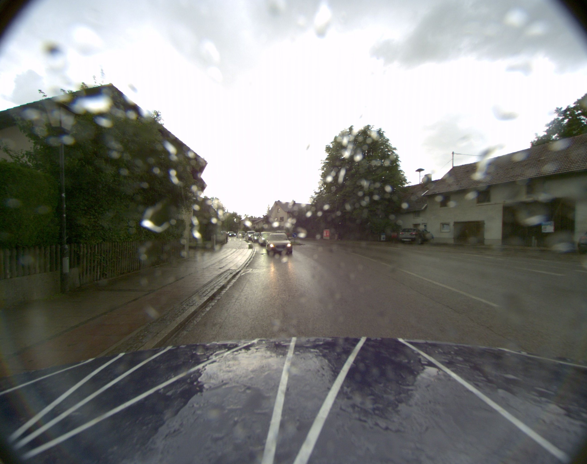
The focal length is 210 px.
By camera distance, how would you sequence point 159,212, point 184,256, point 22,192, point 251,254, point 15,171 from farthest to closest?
point 251,254 → point 184,256 → point 159,212 → point 15,171 → point 22,192

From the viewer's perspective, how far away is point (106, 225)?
579 cm

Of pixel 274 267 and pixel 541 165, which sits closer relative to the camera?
pixel 274 267

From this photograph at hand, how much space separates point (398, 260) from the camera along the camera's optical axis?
10.9 metres

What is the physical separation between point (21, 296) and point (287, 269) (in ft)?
23.2

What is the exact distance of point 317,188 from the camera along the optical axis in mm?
30889

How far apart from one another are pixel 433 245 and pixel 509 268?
12.1 meters

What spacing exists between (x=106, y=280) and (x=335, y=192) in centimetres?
2329

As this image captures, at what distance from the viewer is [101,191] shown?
18.1 ft

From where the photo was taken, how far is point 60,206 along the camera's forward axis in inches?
193

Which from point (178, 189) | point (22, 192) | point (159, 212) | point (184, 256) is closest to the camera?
point (22, 192)

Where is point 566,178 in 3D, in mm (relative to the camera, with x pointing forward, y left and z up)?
(14420, -18979, 3885)

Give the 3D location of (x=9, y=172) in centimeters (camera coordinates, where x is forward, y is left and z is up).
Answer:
(446, 617, 134)

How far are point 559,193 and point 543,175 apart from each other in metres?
1.58

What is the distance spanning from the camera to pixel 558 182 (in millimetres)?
14704

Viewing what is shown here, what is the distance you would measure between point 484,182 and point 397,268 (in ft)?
56.0

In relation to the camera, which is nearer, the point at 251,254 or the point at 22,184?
the point at 22,184

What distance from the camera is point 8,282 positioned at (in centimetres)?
377

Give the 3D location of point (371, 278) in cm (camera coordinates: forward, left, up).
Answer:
(703, -261, -151)

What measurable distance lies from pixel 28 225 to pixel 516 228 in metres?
26.2

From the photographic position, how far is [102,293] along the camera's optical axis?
5.22 m

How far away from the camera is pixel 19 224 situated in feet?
12.4

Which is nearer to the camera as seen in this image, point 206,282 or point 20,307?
point 20,307
